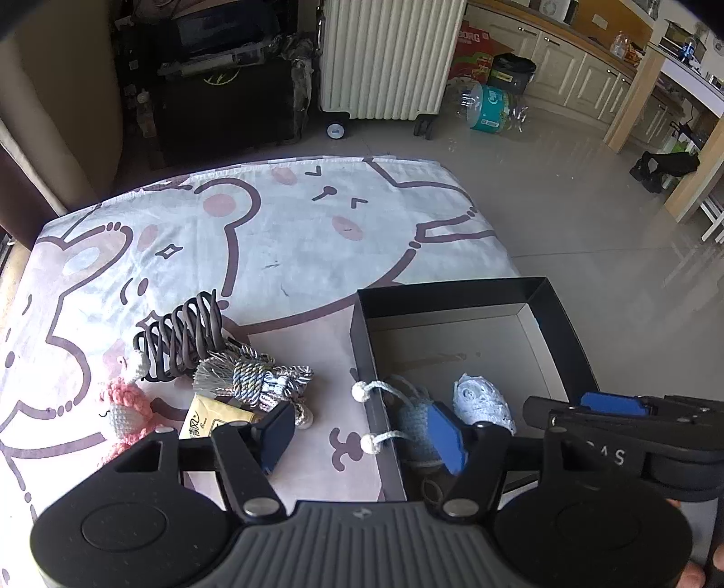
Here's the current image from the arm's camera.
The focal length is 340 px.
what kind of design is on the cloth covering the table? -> it has cartoon animal faces drawn in dark outlines on a pale background.
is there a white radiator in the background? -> yes, there is
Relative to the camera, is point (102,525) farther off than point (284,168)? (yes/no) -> No
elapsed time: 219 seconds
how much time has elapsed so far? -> 219 seconds
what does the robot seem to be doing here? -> sorting small toys into a box
